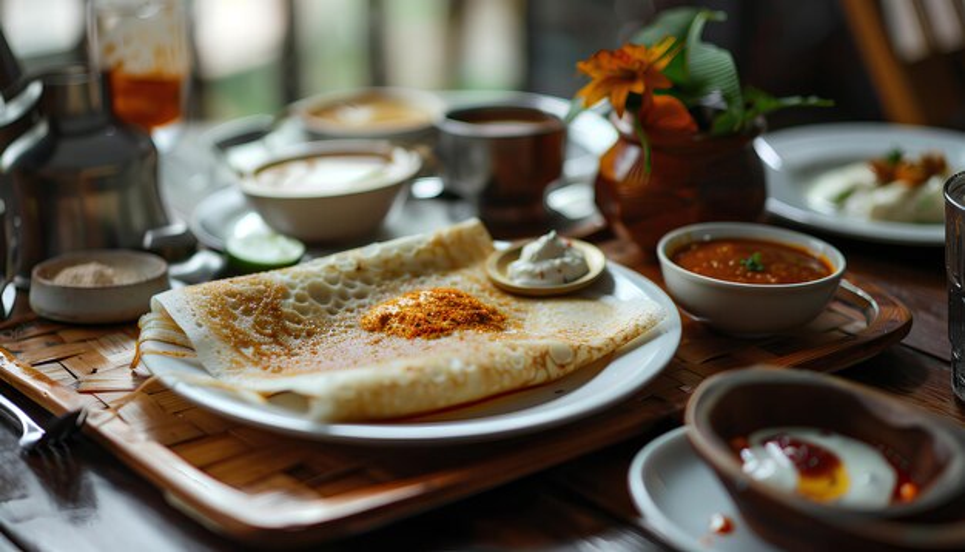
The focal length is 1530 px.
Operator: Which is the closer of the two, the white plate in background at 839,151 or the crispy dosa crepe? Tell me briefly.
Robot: The crispy dosa crepe.
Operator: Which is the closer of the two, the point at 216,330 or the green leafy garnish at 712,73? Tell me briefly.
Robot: The point at 216,330.
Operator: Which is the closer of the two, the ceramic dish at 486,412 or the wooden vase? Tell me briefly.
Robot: The ceramic dish.
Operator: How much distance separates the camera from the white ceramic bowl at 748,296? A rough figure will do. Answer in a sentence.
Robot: That's 838 millimeters.
